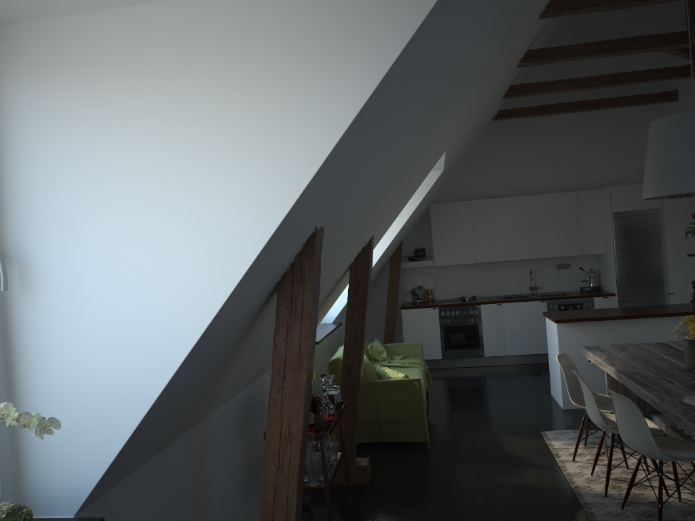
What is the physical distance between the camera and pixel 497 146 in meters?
9.06

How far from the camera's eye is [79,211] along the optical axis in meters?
1.96

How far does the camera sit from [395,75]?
1920 mm

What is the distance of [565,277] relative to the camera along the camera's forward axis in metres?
8.96

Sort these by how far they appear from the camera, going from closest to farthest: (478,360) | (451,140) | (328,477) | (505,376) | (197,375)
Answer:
(197,375) < (328,477) < (451,140) < (505,376) < (478,360)

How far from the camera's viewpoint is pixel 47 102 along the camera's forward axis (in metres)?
1.97

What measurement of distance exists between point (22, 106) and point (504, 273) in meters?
7.93

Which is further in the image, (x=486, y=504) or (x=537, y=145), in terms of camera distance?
(x=537, y=145)

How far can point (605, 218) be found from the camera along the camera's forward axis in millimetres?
8393

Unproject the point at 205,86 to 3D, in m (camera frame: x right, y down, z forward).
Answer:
(-0.45, -0.55, 1.89)

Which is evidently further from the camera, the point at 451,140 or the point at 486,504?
the point at 451,140

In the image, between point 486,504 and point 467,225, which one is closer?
point 486,504

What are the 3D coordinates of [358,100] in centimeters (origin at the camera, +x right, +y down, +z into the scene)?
(3, -48, 182)

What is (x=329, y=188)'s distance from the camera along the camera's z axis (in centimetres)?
215

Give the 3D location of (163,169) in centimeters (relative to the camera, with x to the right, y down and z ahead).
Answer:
(-58, -29, 191)

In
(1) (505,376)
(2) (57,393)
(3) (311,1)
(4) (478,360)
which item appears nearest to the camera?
(3) (311,1)

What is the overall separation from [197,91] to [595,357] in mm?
3927

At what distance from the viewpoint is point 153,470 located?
254 cm

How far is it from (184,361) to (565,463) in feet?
12.1

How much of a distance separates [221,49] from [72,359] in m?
1.11

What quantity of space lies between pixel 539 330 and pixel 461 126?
4.14 meters

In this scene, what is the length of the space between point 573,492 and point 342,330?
397 centimetres

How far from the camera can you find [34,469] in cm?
200
